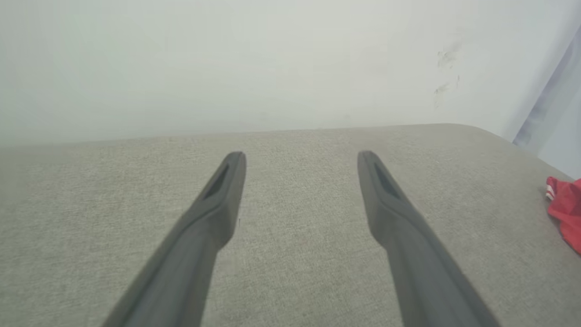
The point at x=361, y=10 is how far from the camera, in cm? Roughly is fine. ~53 cm.
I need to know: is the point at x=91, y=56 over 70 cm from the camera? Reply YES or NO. NO.
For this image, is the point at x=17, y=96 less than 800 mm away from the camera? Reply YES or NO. YES.
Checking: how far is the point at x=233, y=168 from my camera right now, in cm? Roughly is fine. ~9 cm.
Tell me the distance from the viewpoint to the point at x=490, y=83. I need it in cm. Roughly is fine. ~76 cm.
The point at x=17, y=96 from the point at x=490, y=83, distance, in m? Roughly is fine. ~1.05 m.
